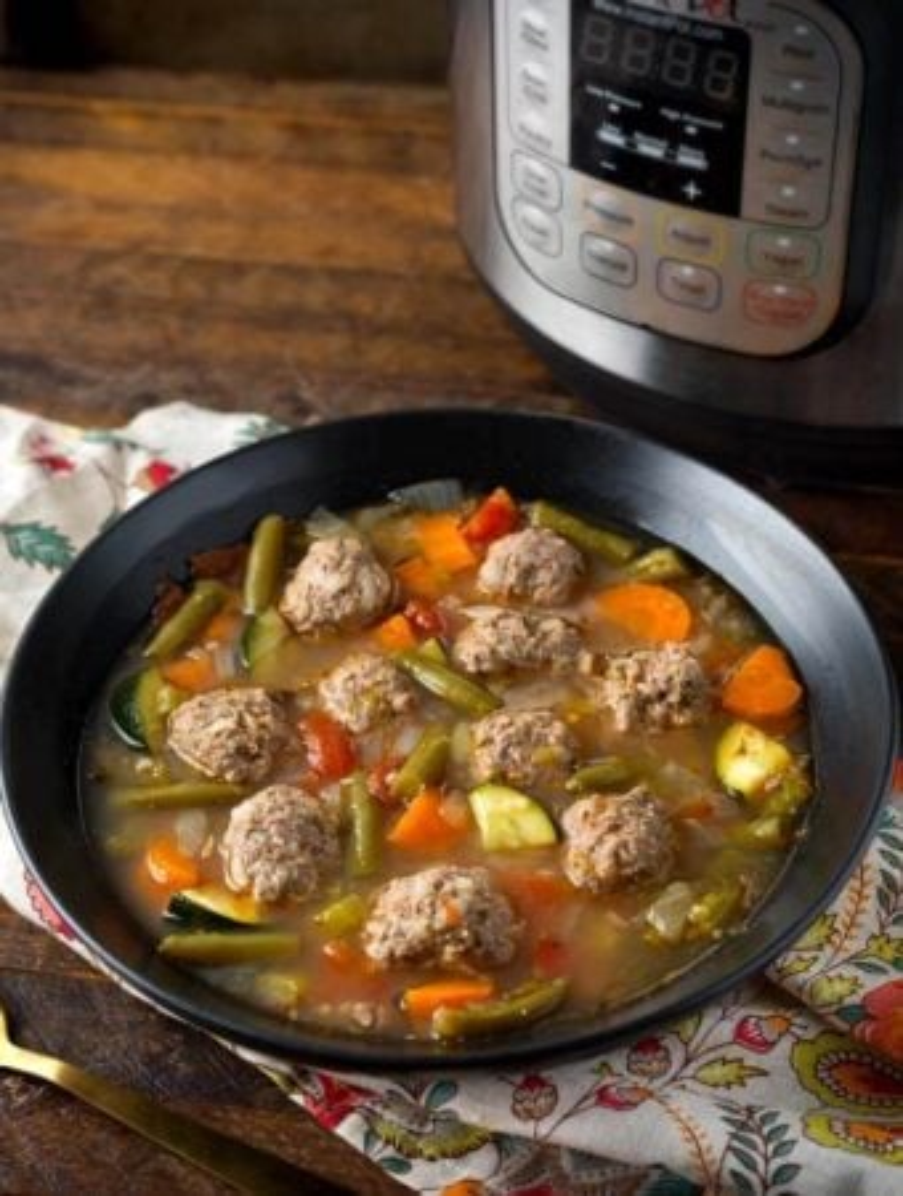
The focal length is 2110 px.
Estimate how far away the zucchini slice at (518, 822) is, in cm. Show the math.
Opposite edges: (474, 821), (552, 821)
True span ≈ 2.1 cm
Apparent span = 552 − 474 = 78 px
Depth = focal length × true span ÷ apparent span = 2110 × 2.1 ÷ 78 = 56.8 cm
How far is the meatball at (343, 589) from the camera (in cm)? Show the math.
Opposite edges: (283, 590), (392, 590)
True span ≈ 3.3 cm
Apparent span = 392 − 283 = 109 px
Depth = focal length × true span ÷ apparent span = 2110 × 3.3 ÷ 109 = 63.9 cm
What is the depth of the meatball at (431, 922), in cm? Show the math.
Opposite edges: (363, 925), (521, 925)
True span ≈ 4.0 cm
Apparent span = 521 − 363 = 158 px
Depth = focal length × true span ÷ apparent span = 2110 × 4.0 ÷ 158 = 53.4 cm
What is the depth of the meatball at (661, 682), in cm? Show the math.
Opposite edges: (598, 693), (710, 693)
True span ≈ 3.2 cm
Apparent span = 710 − 598 = 112 px
Depth = focal length × true span ÷ apparent span = 2110 × 3.2 ÷ 112 = 60.3 cm
